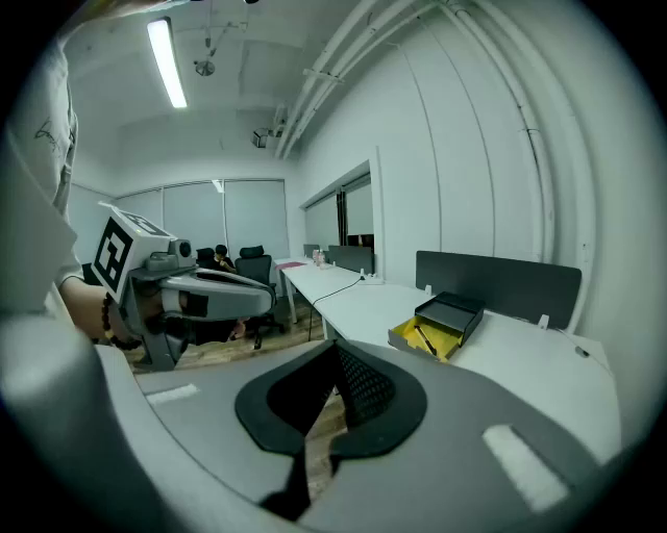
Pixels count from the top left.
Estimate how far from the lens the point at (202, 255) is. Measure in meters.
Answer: I'd estimate 2.239 m.
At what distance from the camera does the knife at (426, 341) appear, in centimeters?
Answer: The depth is 44.5 cm.
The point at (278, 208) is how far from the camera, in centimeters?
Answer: Around 296.6 cm.
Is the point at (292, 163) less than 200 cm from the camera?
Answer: no
